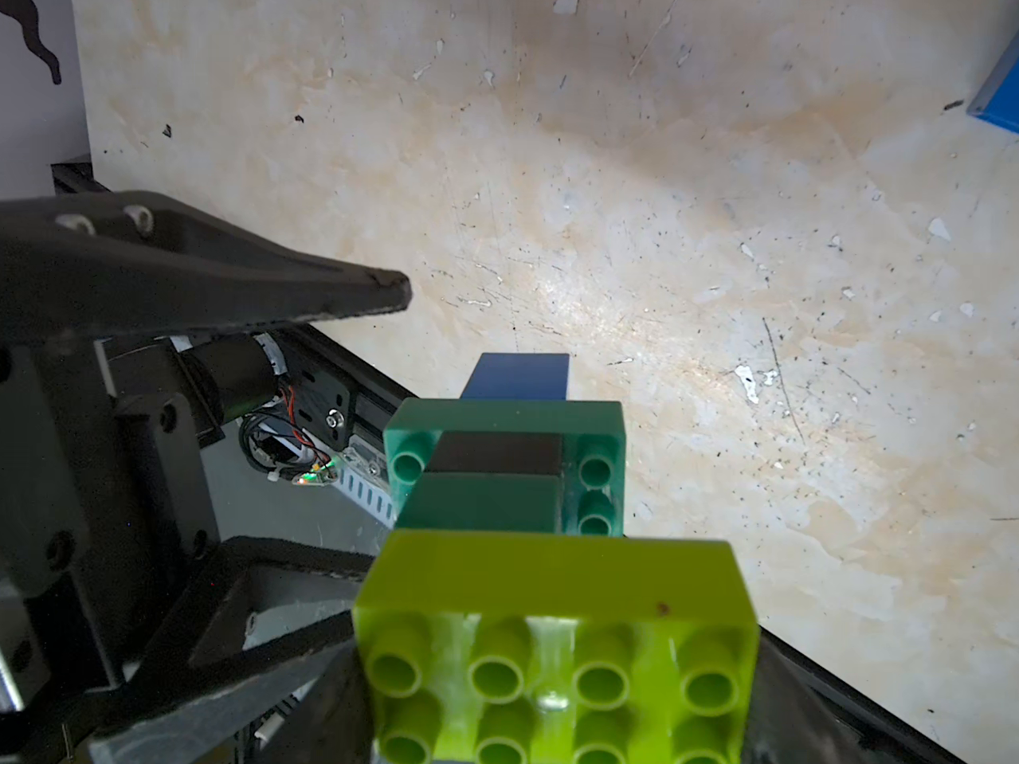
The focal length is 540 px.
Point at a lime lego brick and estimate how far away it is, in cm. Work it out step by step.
Pixel: (557, 650)
Edges: (359, 649), (753, 669)
Span in pixels = √((753 − 359)² + (669 − 649)²) = 395 px
Real span ≈ 6.1 cm
Depth = focal length × real span / span in pixels = 540 × 6.1 / 395 = 8.3 cm
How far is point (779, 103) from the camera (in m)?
0.241
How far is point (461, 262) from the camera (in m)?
0.349
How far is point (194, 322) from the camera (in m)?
0.110
